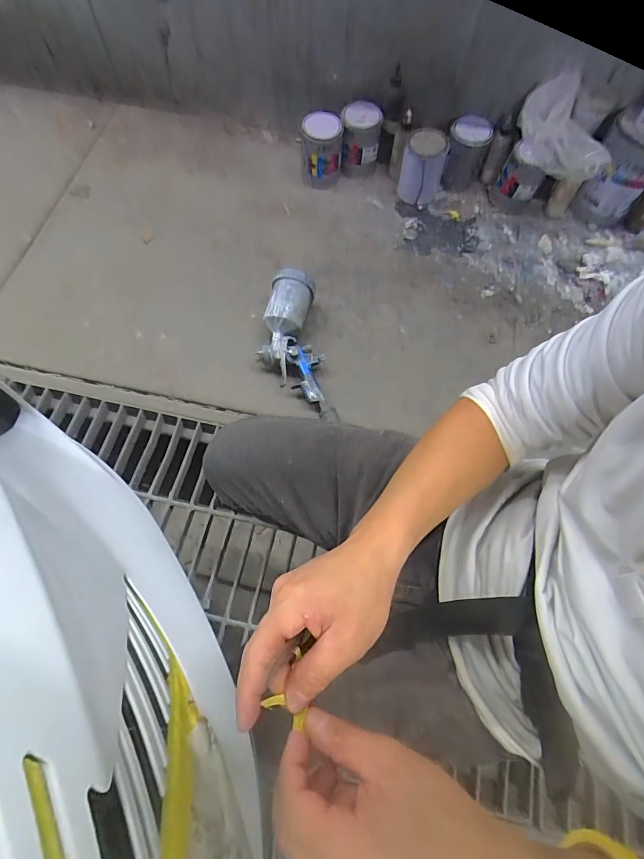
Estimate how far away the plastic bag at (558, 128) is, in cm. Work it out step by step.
Opposite edges: (541, 82), (580, 183)
Physical size ≈ 25.1 cm
Size in the image = √((580 - 541)² + (183 - 82)²) = 108 px
Focal length ≈ 410 px
Depth = focal length · physical size / size in the image = 410 · 25.1 / 108 = 95.3 cm
